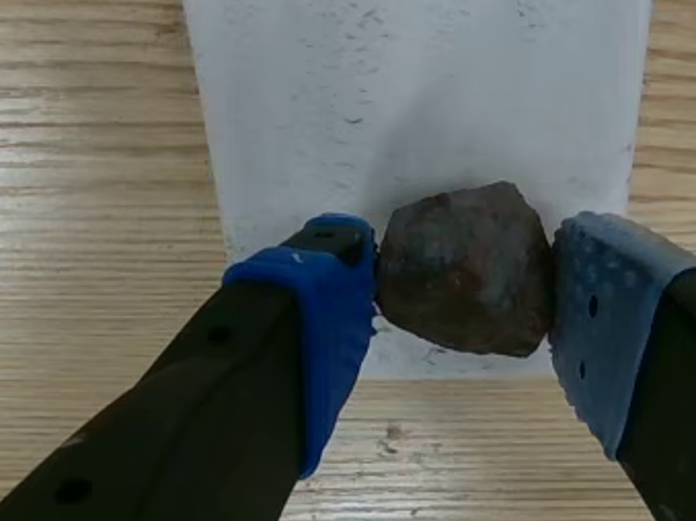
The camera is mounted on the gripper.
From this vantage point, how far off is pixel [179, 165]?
Measured from the camera, pixel [179, 165] is 13.3 cm away.
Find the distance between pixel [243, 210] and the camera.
Judging by eye, pixel [243, 210] is 12.1 cm from the camera.
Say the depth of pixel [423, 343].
The camera sees pixel [423, 343] at a depth of 16.0 cm.
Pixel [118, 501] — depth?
The depth of pixel [118, 501] is 7.6 cm.
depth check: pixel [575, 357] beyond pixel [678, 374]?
yes
